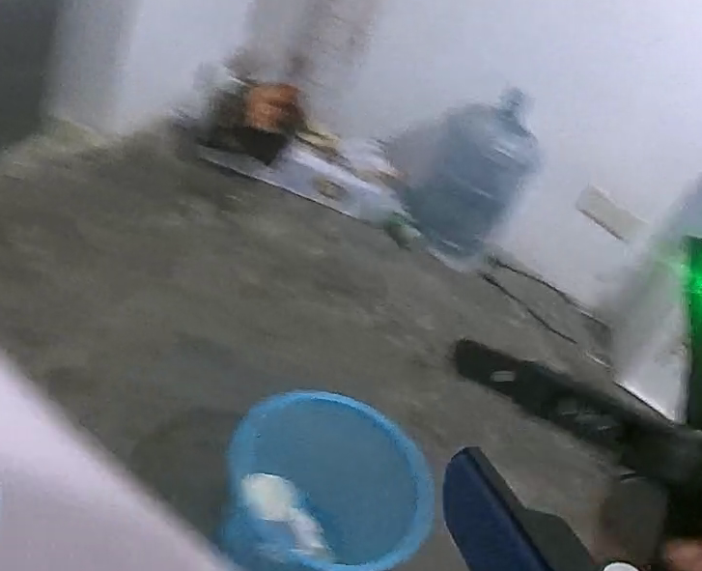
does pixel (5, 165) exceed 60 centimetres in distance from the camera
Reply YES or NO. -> YES
